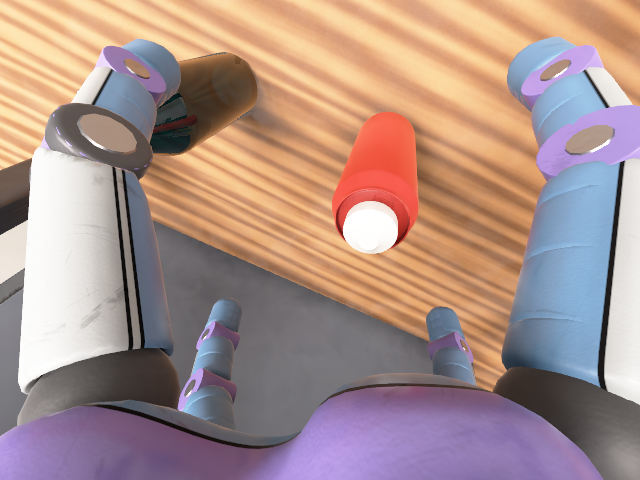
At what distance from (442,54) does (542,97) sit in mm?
223

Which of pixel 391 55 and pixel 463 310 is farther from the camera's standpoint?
pixel 463 310

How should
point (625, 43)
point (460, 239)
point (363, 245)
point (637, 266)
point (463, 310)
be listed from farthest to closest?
point (463, 310) > point (460, 239) > point (625, 43) > point (363, 245) > point (637, 266)

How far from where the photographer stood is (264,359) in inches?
15.49

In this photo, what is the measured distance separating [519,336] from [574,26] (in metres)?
0.315

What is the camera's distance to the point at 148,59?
0.107 metres

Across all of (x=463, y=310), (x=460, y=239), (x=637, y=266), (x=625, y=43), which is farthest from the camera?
(x=463, y=310)

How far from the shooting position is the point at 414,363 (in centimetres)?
47.2

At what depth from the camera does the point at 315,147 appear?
35.2 cm

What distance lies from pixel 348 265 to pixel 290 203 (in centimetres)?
13.0

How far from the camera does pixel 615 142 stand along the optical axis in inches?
2.51

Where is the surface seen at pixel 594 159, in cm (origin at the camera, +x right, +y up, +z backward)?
(6.0, 1.8, -6.5)

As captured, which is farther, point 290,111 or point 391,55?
point 290,111

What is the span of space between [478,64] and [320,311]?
374 mm

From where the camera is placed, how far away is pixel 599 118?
7.0 cm

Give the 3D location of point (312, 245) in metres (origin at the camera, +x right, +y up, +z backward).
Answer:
(-0.011, -0.008, -0.445)

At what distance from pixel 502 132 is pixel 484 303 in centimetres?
25.0

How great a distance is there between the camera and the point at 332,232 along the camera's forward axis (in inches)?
16.60

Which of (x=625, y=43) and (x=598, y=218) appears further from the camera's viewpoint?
(x=625, y=43)

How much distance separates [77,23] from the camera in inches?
12.98

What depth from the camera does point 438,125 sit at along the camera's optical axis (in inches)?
12.09

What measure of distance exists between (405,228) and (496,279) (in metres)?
0.285

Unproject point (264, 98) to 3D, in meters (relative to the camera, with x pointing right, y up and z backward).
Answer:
(-0.062, 0.158, -0.332)
